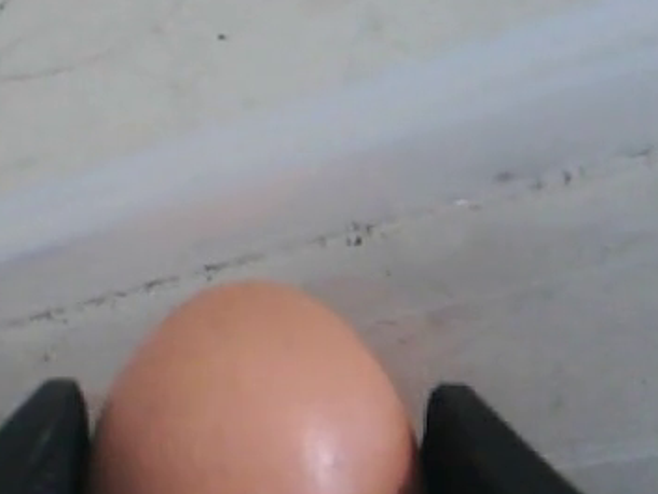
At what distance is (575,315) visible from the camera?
0.134 m

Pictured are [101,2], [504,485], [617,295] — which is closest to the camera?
[504,485]

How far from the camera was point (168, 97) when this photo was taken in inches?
6.05

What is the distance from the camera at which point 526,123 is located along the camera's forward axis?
0.451 ft

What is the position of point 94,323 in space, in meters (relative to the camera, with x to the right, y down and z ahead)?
(-0.040, 0.013, 0.155)

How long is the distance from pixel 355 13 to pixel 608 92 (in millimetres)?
40

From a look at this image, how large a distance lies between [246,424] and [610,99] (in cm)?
7.3

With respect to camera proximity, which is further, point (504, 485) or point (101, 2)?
point (101, 2)

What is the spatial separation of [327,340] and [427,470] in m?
0.022

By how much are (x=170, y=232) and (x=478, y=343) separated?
5.3 centimetres

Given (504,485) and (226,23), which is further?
(226,23)

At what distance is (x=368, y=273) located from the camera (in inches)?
5.63

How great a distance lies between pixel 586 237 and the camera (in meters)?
0.134

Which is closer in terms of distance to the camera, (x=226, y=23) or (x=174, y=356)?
(x=174, y=356)

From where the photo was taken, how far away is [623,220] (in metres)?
0.133

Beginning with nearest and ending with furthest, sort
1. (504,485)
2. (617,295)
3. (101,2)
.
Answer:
1. (504,485)
2. (617,295)
3. (101,2)

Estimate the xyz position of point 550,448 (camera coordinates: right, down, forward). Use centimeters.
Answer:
(3.1, 2.8, 13.4)

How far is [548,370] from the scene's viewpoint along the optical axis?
13.5 cm

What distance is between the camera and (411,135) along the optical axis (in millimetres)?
142

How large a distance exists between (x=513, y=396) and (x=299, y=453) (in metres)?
0.048

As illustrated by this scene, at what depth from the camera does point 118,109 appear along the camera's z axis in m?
0.156

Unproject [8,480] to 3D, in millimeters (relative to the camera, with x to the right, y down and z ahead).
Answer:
(-31, 23, 89)
